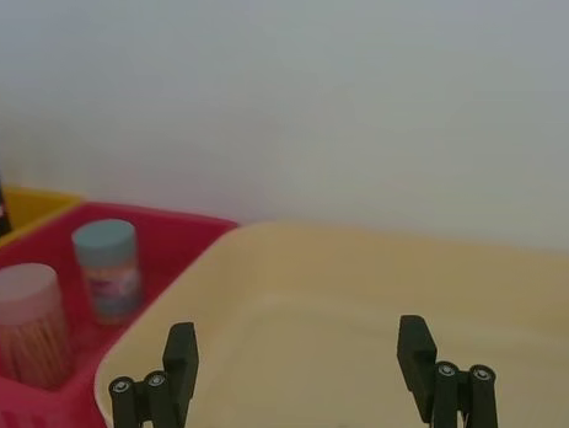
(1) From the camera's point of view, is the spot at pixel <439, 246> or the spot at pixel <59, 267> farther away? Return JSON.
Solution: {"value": "spot at pixel <59, 267>"}
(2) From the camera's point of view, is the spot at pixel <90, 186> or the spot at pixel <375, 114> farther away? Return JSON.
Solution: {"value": "spot at pixel <90, 186>"}
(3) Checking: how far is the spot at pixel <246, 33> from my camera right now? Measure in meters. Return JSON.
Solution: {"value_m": 0.387}
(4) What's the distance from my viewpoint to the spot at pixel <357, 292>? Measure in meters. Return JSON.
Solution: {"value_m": 0.417}
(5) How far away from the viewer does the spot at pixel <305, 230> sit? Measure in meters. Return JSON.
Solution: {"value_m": 0.414}
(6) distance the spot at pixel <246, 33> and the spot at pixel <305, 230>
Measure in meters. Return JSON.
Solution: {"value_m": 0.167}
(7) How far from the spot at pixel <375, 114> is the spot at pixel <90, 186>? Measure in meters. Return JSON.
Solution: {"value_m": 0.305}
